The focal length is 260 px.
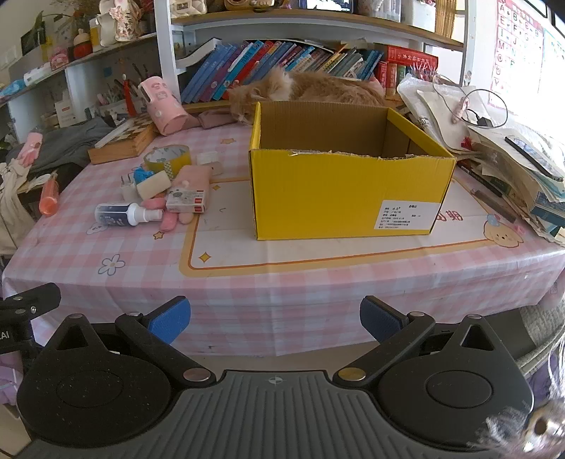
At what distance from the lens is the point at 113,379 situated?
0.158 ft

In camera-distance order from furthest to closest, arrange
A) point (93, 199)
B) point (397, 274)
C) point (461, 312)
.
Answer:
point (93, 199)
point (461, 312)
point (397, 274)

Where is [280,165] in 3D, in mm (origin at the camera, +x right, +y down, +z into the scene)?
(6, -68, 250)

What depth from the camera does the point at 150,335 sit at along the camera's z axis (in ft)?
0.24

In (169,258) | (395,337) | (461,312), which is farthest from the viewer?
(461,312)

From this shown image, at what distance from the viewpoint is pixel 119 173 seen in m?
0.48

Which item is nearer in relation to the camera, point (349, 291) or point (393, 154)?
point (349, 291)

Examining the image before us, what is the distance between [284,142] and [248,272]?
0.26 metres

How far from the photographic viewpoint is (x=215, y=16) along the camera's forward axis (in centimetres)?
51.0

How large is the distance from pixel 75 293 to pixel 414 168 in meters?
0.44

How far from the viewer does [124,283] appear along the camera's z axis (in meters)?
0.27

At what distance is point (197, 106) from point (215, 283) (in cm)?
64.0

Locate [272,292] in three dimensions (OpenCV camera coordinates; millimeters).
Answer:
(-2, 59, 272)

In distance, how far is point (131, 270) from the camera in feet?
0.93

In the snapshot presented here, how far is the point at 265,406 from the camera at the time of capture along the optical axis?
0.05 metres

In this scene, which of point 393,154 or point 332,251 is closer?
point 332,251

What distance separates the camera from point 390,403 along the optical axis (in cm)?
4.4

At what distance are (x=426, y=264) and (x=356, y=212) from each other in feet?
0.36

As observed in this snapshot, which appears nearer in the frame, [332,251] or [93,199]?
[332,251]

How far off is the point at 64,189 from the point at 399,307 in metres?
0.71

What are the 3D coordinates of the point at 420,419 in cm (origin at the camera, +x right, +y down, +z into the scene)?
(2.9, 3.7, 3.8)

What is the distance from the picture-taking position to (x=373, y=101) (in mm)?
487

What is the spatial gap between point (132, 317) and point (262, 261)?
0.706ft
